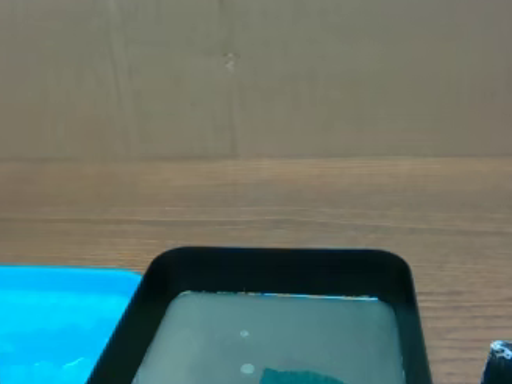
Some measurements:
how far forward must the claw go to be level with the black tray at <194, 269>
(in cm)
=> Close to 26.2 centimetres.
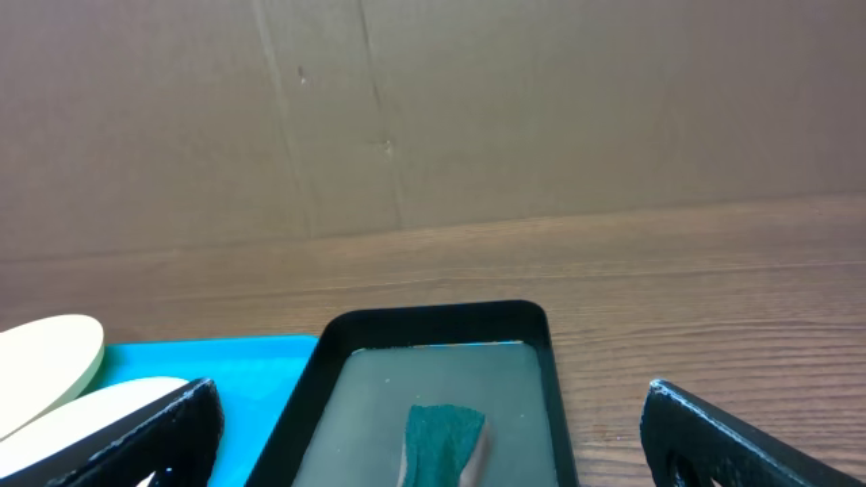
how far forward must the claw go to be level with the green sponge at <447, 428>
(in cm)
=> Close to 13.2 centimetres.
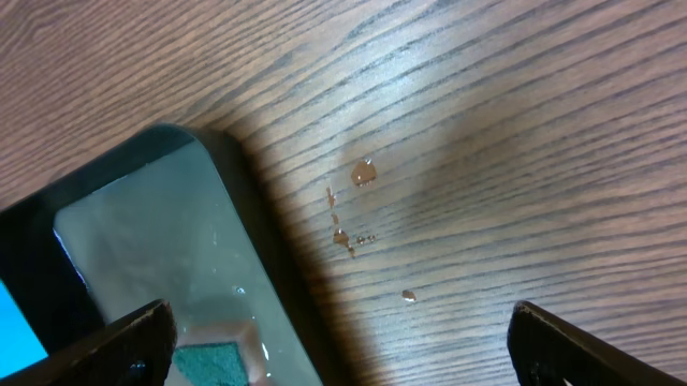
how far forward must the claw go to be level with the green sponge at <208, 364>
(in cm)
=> Close to 8.2 centimetres.
